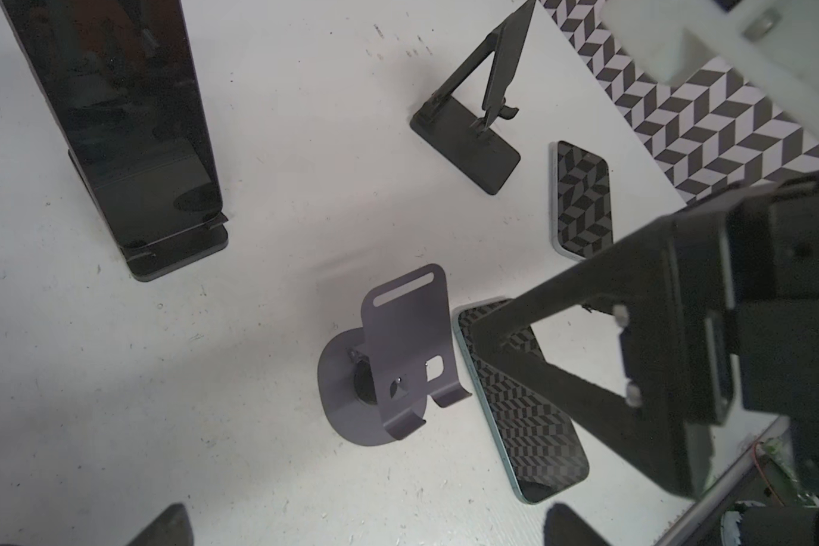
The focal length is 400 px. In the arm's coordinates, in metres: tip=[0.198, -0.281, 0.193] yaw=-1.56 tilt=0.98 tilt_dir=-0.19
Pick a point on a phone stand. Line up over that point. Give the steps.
Phone stand: pixel (389, 361)
Where the gripper would land: (272, 524)
Error right in the picture: about 0.051 m
Error up in the picture: about 0.076 m
Picture right, in the arm's axes = (cos(yaw), sin(yaw)) = (cos(-1.56), sin(-1.56)) = (0.011, -1.000)
Picture up, in the arm's axes = (-sin(yaw), cos(yaw)) = (1.000, 0.011)
Move = error right * picture right + error up * picture up = 0.051 * (0.011, -1.000) + 0.076 * (1.000, 0.011) = (0.077, -0.050) m
Target = tip + move = (0.198, -0.281) + (0.077, -0.050) = (0.275, -0.331) m
Distance to move = sqrt(0.077^2 + (-0.050)^2) = 0.092 m
Lined up before the move (within 0.02 m)? 0.092 >= 0.02, so no
